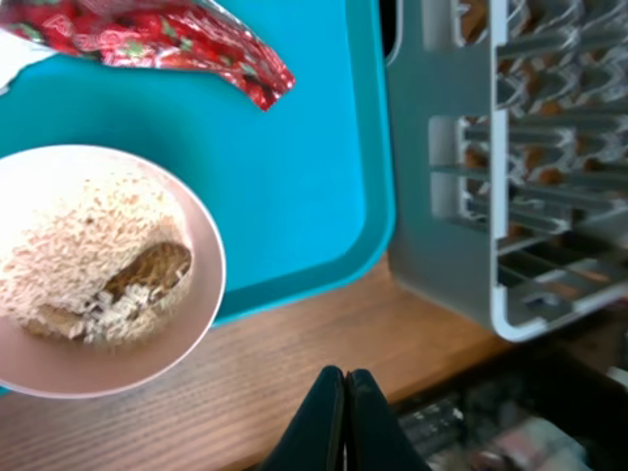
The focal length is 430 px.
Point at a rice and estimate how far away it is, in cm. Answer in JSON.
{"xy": [88, 263], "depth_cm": 21.5}
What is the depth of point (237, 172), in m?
0.26
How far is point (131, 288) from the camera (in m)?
0.21
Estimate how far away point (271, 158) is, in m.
0.26
